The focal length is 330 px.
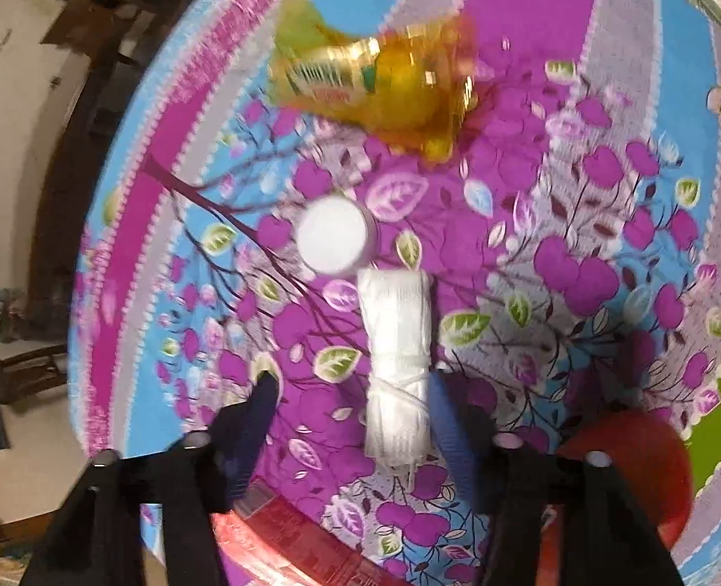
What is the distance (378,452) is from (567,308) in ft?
0.36

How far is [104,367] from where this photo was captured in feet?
0.98

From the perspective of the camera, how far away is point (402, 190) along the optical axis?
16.0 centimetres

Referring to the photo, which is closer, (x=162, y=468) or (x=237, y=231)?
(x=162, y=468)

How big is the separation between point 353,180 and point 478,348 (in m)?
0.11

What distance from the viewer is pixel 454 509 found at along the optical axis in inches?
5.69

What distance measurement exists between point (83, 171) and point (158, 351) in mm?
721

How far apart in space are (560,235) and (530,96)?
0.249 ft

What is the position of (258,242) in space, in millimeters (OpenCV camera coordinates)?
(-63, -31, 196)

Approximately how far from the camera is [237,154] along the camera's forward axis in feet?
0.68

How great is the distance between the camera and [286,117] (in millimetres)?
190

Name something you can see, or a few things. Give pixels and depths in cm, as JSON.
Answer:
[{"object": "white wrapped packet", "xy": [395, 356], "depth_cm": 14.1}]

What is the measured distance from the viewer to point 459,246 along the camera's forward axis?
14.9cm

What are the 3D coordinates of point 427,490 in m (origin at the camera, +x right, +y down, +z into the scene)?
(0.037, 0.107, 0.151)

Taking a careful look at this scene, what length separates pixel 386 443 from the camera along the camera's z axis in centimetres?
13.8

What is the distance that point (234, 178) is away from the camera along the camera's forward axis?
0.21m

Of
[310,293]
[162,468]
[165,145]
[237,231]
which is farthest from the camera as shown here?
[165,145]

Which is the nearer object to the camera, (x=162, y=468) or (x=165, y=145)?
(x=162, y=468)
